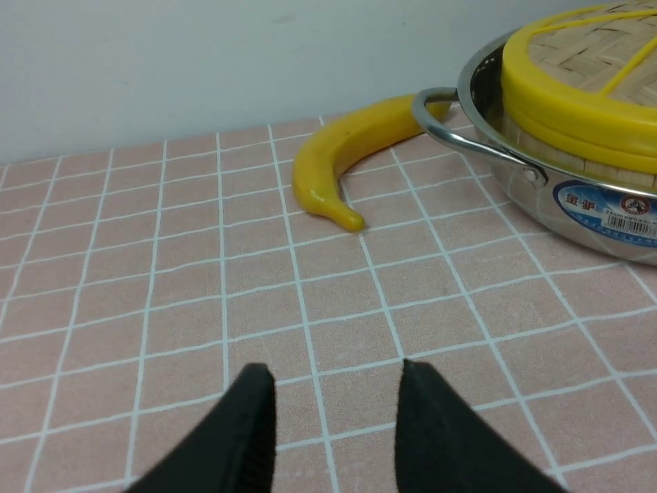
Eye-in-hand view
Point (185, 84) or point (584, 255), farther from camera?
Point (185, 84)

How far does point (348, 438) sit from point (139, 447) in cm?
9.8 cm

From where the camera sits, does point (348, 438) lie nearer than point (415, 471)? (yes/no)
No

